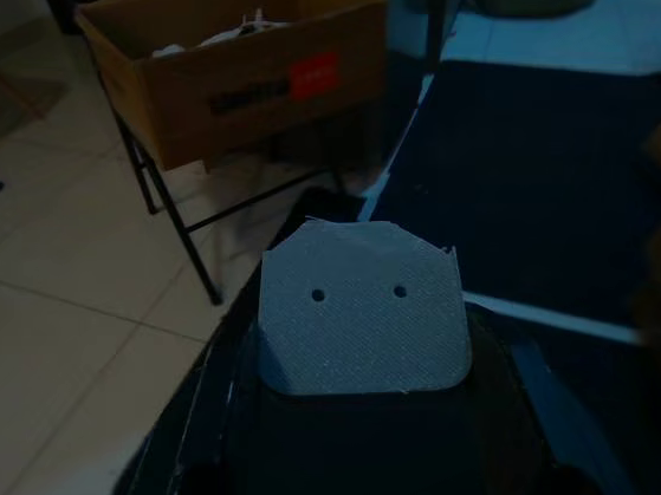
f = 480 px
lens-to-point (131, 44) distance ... 90.9 cm.
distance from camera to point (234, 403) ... 7.4 cm.
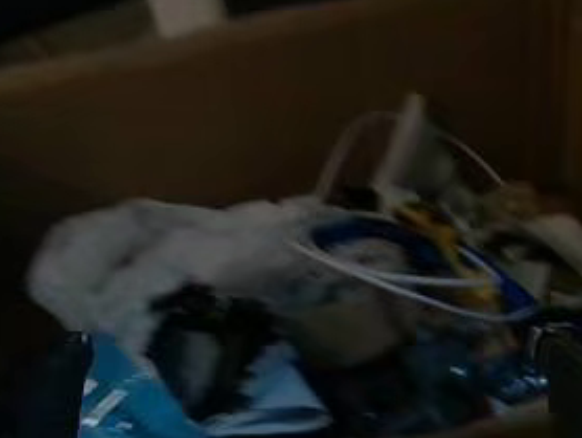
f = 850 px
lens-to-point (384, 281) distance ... 43.0 cm.
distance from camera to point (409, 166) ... 56.1 cm.
